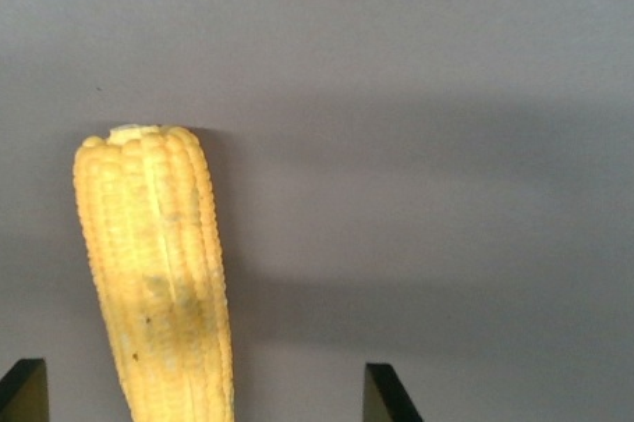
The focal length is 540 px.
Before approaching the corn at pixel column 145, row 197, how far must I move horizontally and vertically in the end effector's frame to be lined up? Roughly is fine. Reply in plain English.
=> You'd move 24 mm to the left and 50 mm up.
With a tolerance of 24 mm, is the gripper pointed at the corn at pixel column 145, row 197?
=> no
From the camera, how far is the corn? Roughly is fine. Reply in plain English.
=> Looks like 187 mm.
